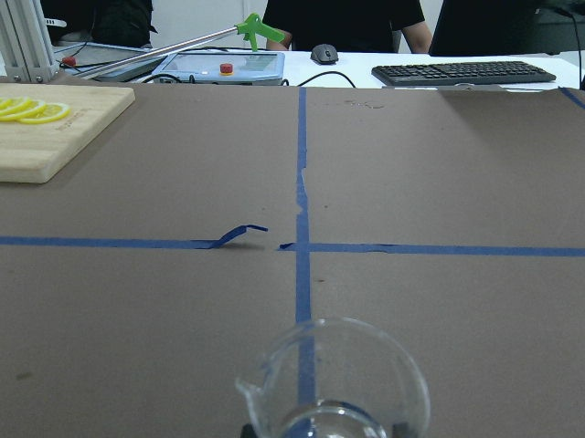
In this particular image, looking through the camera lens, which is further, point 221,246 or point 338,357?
point 221,246

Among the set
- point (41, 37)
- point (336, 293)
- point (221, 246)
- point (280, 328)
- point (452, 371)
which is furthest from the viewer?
point (41, 37)

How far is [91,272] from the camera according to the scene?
0.294 meters

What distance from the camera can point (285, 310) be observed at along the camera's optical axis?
268 mm

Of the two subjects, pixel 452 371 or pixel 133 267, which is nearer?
pixel 452 371

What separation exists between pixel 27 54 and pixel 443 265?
24.68 inches

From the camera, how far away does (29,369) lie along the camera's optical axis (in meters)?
0.228

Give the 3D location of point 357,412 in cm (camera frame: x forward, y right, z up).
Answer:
(20.7, 3.1, -9.6)

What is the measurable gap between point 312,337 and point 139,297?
0.382ft

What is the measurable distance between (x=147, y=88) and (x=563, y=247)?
563 millimetres

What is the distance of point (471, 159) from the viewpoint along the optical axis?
457 mm

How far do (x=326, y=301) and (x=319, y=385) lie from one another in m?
0.064

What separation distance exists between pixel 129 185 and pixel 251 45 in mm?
867

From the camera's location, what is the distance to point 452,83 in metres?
1.010

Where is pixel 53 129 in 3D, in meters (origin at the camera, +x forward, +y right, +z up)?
(0.453, -0.258, 0.095)

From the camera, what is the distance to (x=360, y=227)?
346 mm

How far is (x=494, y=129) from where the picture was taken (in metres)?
0.530

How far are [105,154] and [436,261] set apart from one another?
13.65 inches

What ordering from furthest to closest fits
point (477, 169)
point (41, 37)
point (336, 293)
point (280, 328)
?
1. point (41, 37)
2. point (477, 169)
3. point (336, 293)
4. point (280, 328)

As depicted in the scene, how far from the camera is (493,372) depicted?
23.3 cm

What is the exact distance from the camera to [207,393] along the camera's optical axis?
0.716 feet

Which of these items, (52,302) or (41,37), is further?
(41,37)

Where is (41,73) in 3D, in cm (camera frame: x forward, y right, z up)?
(61.3, -36.6, 21.0)
